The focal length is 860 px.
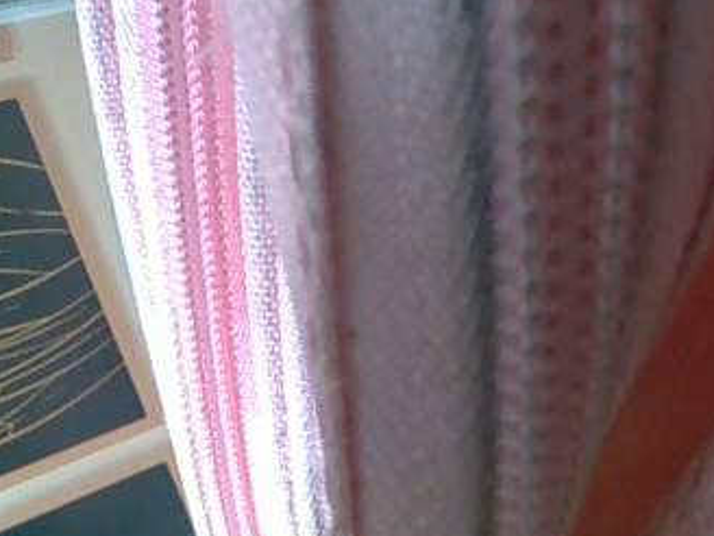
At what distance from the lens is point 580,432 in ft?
0.198

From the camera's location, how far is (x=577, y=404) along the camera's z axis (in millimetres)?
60

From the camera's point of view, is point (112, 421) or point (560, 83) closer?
point (560, 83)

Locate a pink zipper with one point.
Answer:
(203,273)

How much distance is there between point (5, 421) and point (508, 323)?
74.2cm

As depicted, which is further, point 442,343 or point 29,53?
point 29,53

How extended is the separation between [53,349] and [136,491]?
0.468ft

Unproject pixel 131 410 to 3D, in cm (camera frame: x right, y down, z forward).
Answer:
(-19.9, 12.7, 75.7)

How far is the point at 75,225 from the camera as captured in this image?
781mm

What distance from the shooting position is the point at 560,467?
60 mm

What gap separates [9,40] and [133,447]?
1.250 ft

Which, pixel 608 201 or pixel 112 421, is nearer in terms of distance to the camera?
pixel 608 201

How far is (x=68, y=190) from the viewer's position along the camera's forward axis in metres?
0.786

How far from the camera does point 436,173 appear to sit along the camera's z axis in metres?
0.055

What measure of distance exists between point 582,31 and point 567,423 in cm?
2.6

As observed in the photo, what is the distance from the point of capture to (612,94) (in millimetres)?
55

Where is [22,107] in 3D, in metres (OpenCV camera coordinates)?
(-0.297, -0.140, 0.790)

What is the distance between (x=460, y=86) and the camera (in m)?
0.054
